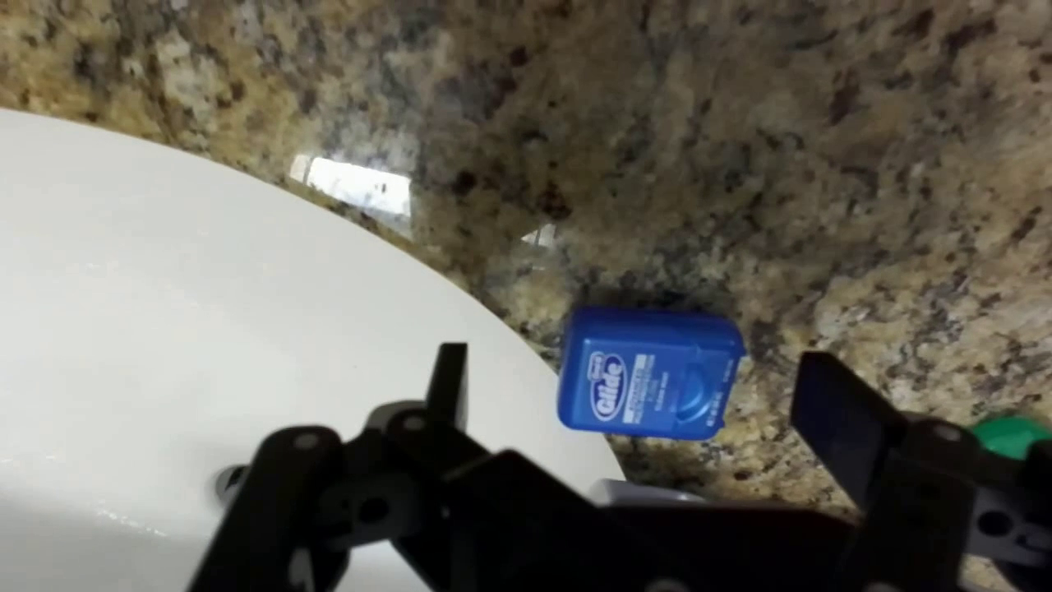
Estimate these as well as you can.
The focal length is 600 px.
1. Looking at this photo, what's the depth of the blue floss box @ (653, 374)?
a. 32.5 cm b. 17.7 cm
b.
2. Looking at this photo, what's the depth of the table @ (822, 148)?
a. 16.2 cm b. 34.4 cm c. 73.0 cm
a.
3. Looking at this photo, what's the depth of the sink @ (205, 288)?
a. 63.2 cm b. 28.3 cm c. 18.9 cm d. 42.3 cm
c.
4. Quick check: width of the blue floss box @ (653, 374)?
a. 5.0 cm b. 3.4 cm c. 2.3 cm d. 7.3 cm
a.
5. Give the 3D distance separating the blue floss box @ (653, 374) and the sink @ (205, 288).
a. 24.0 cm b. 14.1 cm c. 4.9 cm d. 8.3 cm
b.
